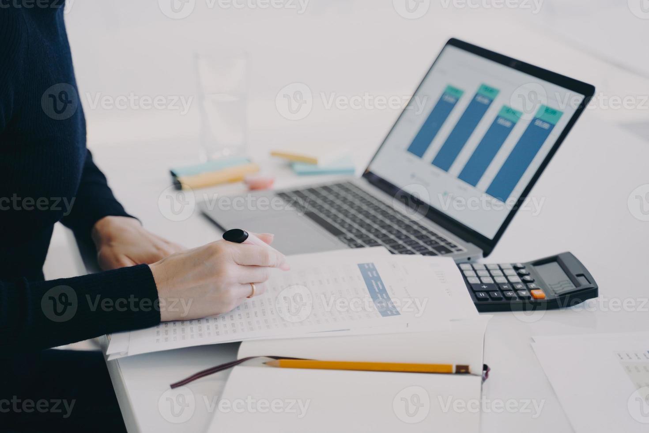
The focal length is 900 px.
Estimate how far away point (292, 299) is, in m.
0.74
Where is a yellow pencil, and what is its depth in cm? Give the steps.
Pixel: (369, 365)
Endpoints: (266, 363), (469, 369)
Span in pixels = √((469 − 266)² + (369 − 363)²) = 203 px
Real span ≈ 15.5 cm
Distance from the camera = focal length × real span / span in pixels = 900 × 15.5 / 203 = 68.7 cm
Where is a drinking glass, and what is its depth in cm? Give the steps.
Pixel: (222, 103)
Endpoints: (221, 52), (224, 156)
Span in pixels = √((224 − 221)² + (156 − 52)²) = 104 px
Real span ≈ 13.0 cm
Distance from the camera = focal length × real span / span in pixels = 900 × 13.0 / 104 = 112.5 cm
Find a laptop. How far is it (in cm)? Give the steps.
Pixel: (433, 165)
Endpoints: (274, 246), (592, 87)
Span in pixels = √((592 − 274)² + (246 − 87)²) = 356 px
Real span ≈ 35.9 cm
Distance from the camera = focal length × real span / span in pixels = 900 × 35.9 / 356 = 90.8 cm
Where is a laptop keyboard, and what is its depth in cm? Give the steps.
Pixel: (367, 220)
Endpoints: (278, 193), (460, 251)
Span in pixels = √((460 − 278)² + (251 − 193)²) = 191 px
Real span ≈ 19.4 cm
Distance from the camera = focal length × real span / span in pixels = 900 × 19.4 / 191 = 91.4 cm
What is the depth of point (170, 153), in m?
1.13
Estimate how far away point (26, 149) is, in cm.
78.6
